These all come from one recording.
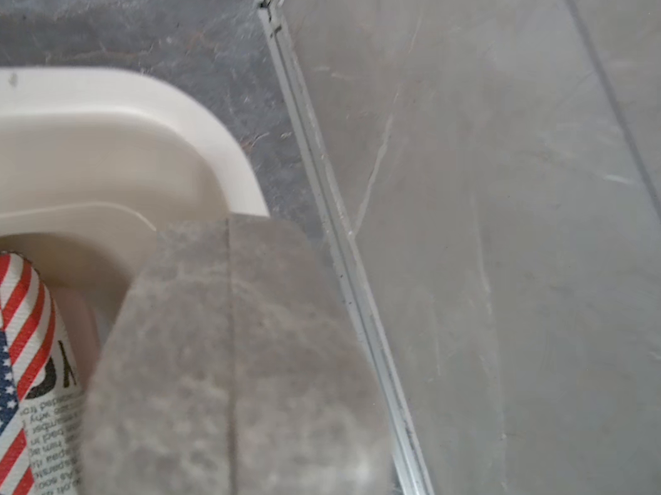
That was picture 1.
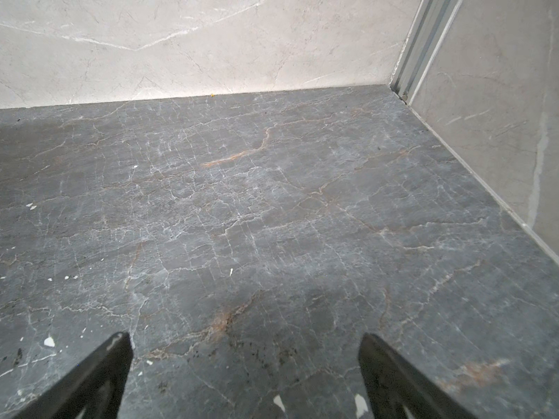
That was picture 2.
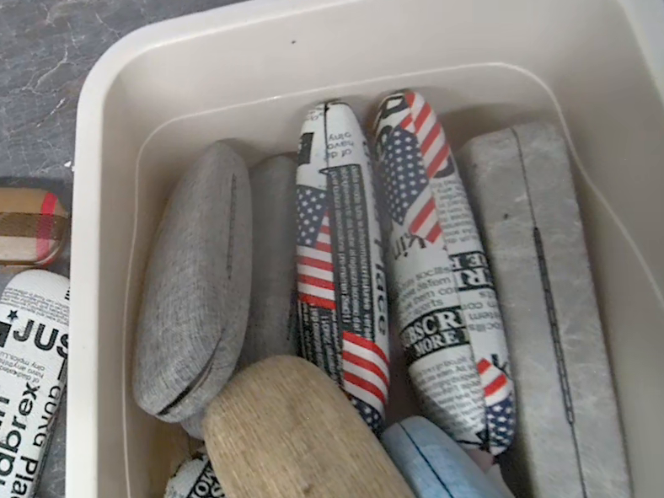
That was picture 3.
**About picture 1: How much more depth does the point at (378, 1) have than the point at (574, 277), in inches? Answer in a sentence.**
Compared with the point at (574, 277), the point at (378, 1) is farther from the lens by 3.3 inches.

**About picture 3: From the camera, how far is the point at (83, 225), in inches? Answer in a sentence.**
The depth of the point at (83, 225) is 8.8 inches.

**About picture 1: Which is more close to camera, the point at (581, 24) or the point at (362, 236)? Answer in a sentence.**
The nearer to the camera, of the point at (581, 24) and the point at (362, 236), is the point at (581, 24).

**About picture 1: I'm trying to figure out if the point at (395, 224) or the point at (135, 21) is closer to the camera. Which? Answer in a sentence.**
Between the point at (395, 224) and the point at (135, 21), the lens is nearest to the point at (135, 21).

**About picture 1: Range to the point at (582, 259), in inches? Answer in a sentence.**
The camera sees the point at (582, 259) at a depth of 12.1 inches.

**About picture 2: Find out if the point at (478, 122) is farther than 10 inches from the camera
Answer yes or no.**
Yes

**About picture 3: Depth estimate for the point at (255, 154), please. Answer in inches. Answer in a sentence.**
Seen from the camera, the point at (255, 154) lies at a depth of 13.4 inches.

